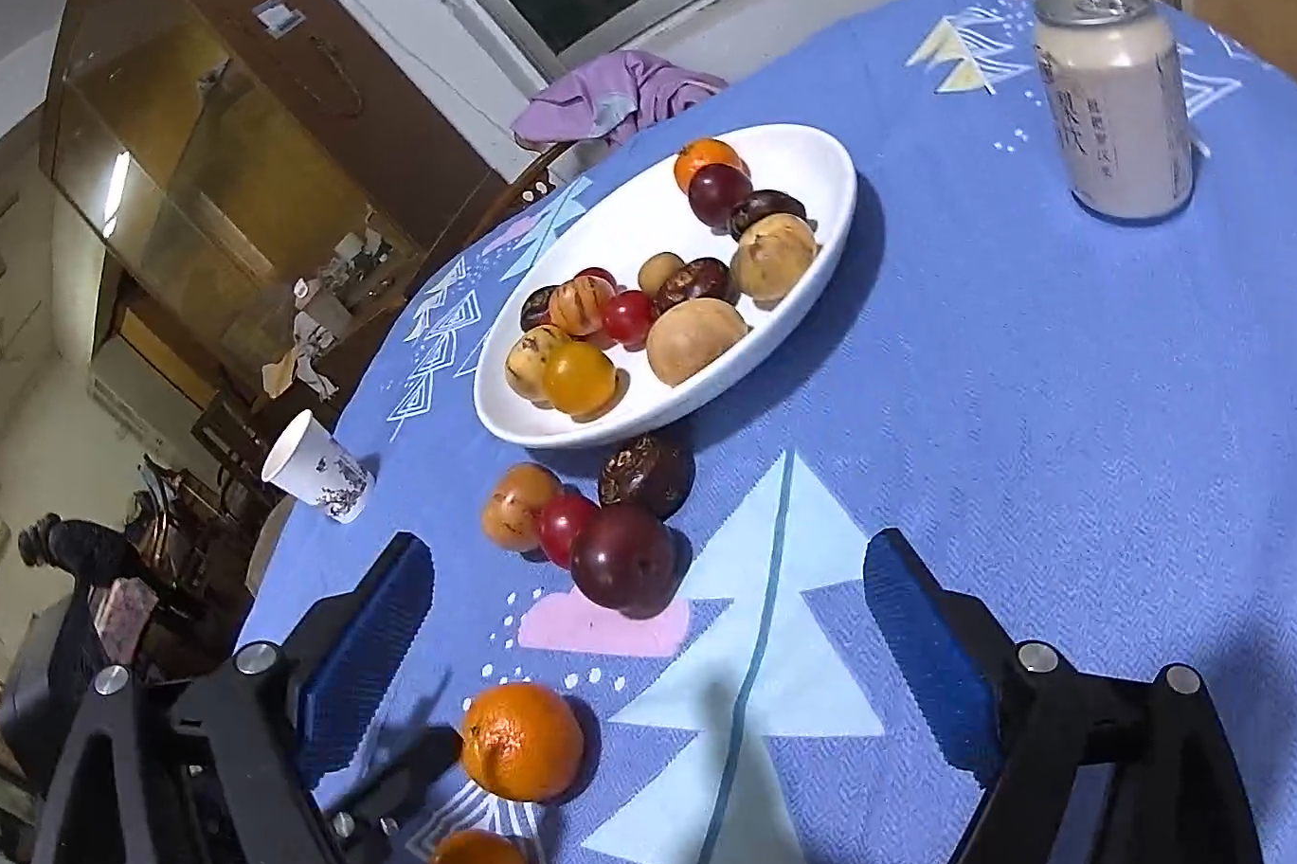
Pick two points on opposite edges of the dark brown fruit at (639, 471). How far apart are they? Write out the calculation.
True size ≈ 3.8 cm
Opposite edges: (605, 463), (691, 484)
Size in the image = √((691 − 605)² + (484 − 463)²) = 89 px
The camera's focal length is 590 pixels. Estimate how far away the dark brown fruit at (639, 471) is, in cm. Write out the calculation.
Depth = focal length × true size ÷ size in the image = 590 × 3.8 ÷ 89 = 25.2 cm
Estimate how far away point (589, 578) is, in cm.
20.6
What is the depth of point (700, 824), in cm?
14.4
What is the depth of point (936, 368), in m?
0.206
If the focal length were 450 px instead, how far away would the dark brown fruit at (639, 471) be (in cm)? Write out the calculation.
Depth = focal length × true size ÷ size in the image = 450 × 3.8 ÷ 89 = 19.2 cm
